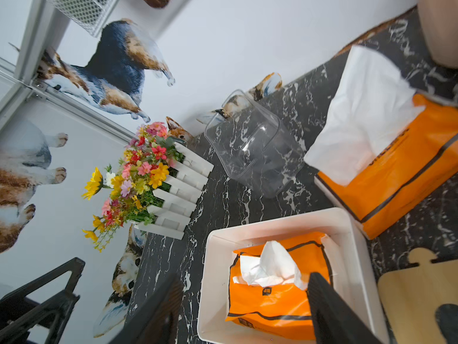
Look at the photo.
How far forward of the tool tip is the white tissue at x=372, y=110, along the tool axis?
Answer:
It's 152 mm.
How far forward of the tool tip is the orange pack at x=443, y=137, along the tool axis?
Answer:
It's 135 mm.
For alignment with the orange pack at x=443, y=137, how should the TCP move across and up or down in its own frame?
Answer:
It's 203 mm right and 24 mm up in the gripper's frame.
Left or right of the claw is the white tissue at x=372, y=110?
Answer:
From what I can see, right.
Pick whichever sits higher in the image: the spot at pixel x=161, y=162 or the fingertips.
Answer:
The spot at pixel x=161, y=162 is higher in the image.
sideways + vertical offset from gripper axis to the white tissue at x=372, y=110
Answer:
Go 133 mm right and 46 mm up.
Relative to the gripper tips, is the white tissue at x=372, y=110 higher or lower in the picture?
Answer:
In the picture, the white tissue at x=372, y=110 appears higher than the gripper tips.
